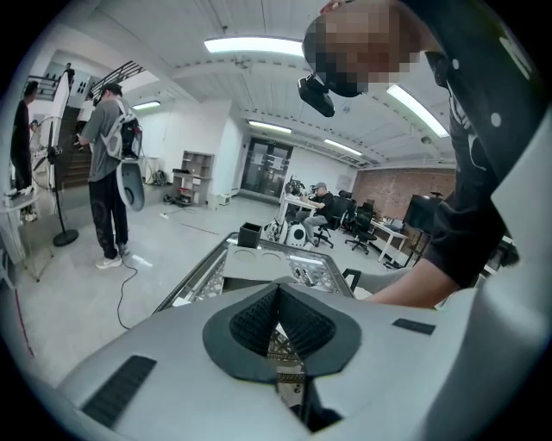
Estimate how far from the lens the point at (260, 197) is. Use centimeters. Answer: It's roughly 535.9 centimeters from the lens.
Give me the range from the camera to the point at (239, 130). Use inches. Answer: Roughly 140.3 inches.
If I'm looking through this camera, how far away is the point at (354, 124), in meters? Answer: About 2.498 meters from the camera.
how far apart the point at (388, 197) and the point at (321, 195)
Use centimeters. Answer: Close to 281.5 centimeters.
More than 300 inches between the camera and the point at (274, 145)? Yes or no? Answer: no
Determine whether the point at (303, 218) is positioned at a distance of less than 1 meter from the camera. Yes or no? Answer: no
